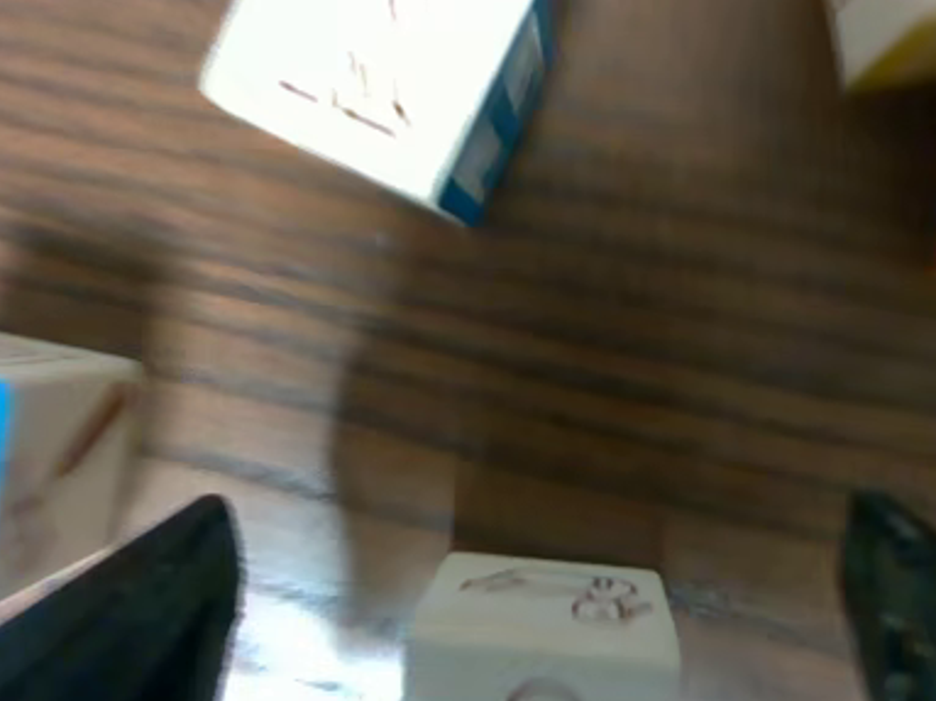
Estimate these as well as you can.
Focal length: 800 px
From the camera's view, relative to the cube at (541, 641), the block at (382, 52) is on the left.
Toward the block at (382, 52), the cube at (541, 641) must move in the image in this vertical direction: up.
